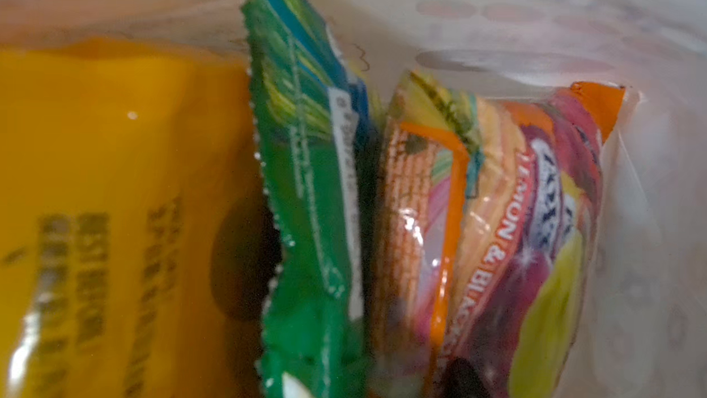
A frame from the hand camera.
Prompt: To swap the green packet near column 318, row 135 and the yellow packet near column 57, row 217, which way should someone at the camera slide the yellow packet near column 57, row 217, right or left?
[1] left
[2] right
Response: 2

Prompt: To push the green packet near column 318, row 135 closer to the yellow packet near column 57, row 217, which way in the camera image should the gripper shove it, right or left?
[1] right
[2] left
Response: 2

